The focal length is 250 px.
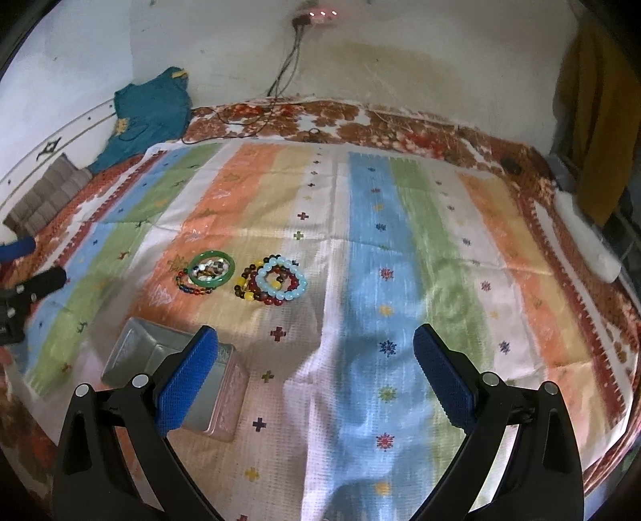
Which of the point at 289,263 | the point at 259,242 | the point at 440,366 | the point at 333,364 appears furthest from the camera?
the point at 259,242

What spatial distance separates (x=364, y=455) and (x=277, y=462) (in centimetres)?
8.9

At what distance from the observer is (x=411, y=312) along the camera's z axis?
324 mm

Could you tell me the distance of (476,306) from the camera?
32.7cm

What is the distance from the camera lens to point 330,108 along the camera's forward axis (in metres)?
0.815

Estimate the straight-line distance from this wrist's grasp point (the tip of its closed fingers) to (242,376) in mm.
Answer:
153

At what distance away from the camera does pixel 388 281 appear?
35.4 centimetres

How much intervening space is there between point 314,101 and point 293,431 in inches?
40.38

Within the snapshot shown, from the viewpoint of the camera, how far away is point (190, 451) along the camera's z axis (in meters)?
0.175

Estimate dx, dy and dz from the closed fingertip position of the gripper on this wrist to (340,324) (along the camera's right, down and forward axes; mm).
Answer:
(25, 42, 177)

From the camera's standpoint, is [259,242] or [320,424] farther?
[259,242]

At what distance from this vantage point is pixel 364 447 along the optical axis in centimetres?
20.2

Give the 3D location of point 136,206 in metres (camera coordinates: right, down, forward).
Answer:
(-0.441, -0.134, 0.460)

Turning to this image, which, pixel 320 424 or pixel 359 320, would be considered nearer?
pixel 320 424

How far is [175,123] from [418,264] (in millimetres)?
987

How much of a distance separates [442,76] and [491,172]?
0.438 metres

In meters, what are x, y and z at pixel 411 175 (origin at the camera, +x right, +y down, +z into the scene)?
(0.244, -0.232, 0.600)

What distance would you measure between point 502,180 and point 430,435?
80.5cm

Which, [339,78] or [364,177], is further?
[339,78]

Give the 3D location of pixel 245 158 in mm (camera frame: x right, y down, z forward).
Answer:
(-200, -281, 603)

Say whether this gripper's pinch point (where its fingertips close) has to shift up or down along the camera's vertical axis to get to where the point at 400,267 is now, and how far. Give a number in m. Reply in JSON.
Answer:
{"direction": "up", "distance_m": 0.028}

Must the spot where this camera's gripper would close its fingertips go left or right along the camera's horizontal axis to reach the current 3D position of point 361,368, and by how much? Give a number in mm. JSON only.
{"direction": "right", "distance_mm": 47}

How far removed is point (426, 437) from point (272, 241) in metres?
0.358

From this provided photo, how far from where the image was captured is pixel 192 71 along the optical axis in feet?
2.522

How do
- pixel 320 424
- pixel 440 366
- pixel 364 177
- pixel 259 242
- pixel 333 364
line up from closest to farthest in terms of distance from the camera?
1. pixel 440 366
2. pixel 320 424
3. pixel 333 364
4. pixel 259 242
5. pixel 364 177

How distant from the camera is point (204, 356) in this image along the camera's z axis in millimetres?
95

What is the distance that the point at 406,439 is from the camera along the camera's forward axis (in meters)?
0.208
